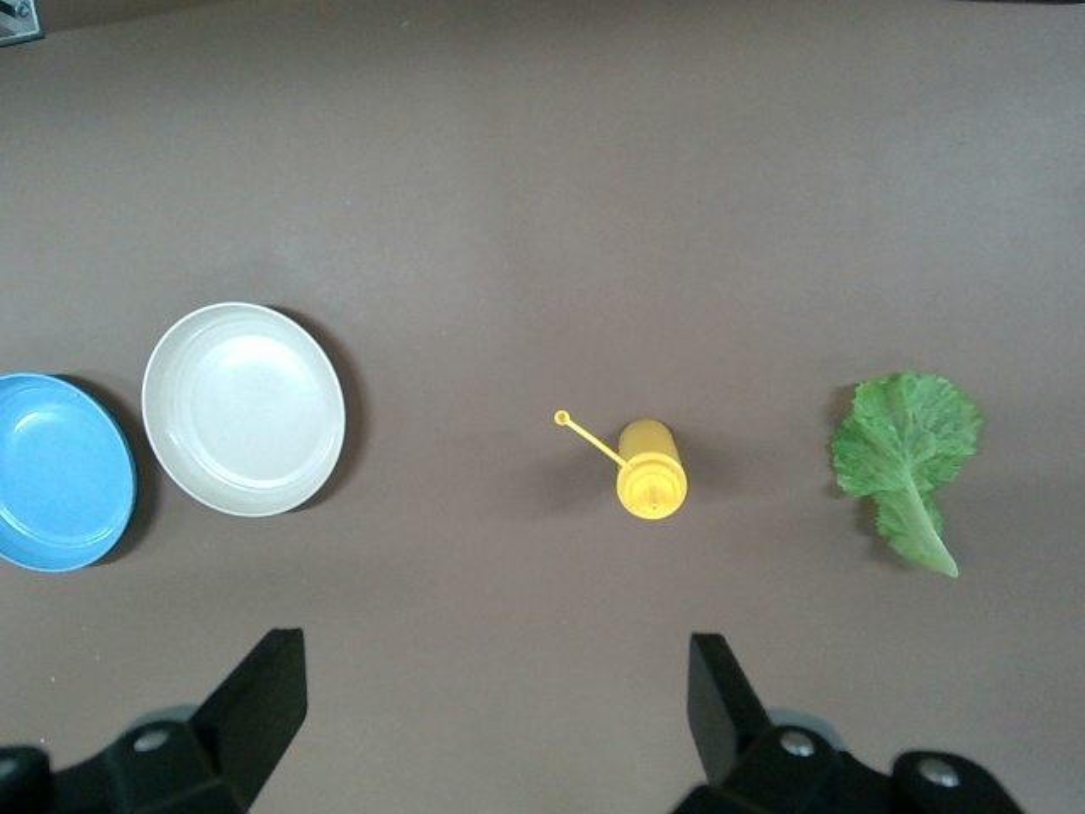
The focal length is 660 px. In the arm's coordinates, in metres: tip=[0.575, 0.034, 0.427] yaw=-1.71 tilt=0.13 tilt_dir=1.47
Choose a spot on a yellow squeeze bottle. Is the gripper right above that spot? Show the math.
Yellow squeeze bottle: pixel (653, 484)
Spot straight below the gripper: (592, 418)
Gap right in the picture ~ 0.049 m
Gap up in the picture ~ -0.023 m
Picture right, in the arm's axes = (cos(yaw), sin(yaw)) = (cos(-1.71), sin(-1.71)) = (-0.139, -0.990)
Picture up, in the arm's axes = (-sin(yaw), cos(yaw)) = (0.990, -0.139)
Move = gap right * picture right + gap up * picture up = 0.049 * (-0.139, -0.990) + (-0.023) * (0.990, -0.139) = (-0.030, -0.045) m
New position = tip + move = (0.575, 0.034) + (-0.030, -0.045) = (0.545, -0.011) m
Distance to move = sqrt((-0.030)**2 + (-0.045)**2) = 0.054 m
Lined up (within 0.02 m)? 0.054 >= 0.02, so no
